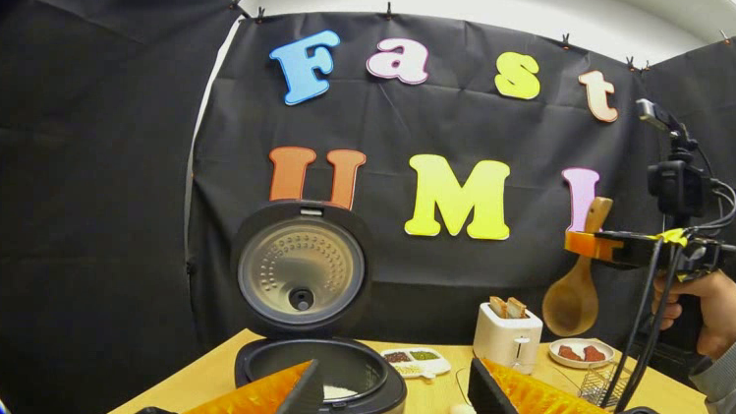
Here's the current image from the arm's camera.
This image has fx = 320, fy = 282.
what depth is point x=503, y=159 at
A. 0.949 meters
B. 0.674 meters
A
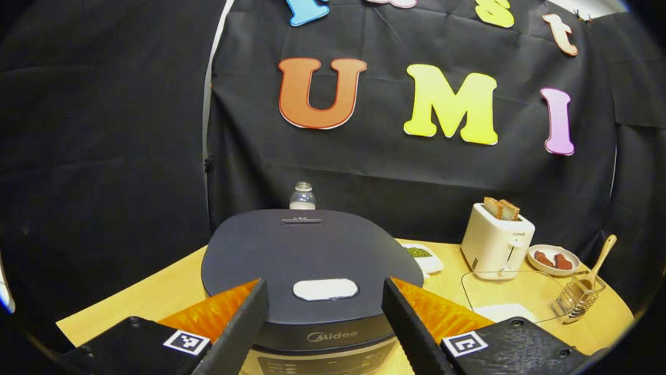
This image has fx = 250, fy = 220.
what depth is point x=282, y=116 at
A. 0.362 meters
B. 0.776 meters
B
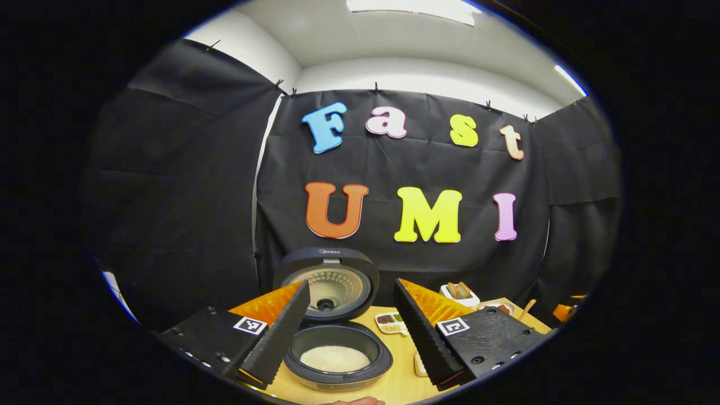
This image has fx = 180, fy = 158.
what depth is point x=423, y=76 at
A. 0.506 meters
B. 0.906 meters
B
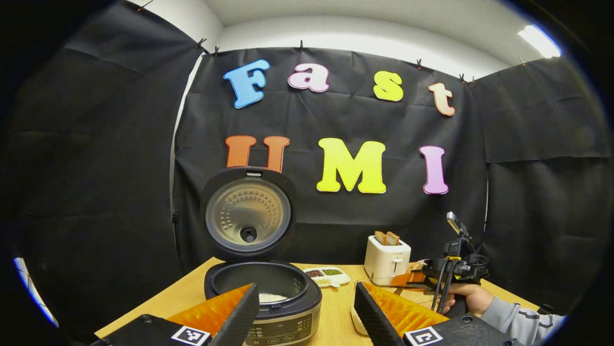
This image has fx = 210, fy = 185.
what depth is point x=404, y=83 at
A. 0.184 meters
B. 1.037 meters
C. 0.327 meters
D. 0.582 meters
B
